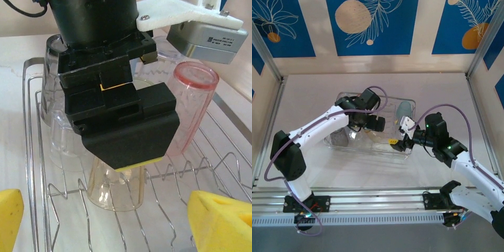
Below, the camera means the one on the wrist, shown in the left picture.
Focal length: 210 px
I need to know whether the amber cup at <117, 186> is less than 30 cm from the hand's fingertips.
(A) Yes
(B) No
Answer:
(A) Yes
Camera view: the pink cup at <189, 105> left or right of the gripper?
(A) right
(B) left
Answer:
(A) right
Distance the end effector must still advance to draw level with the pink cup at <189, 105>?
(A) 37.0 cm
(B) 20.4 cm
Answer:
(B) 20.4 cm
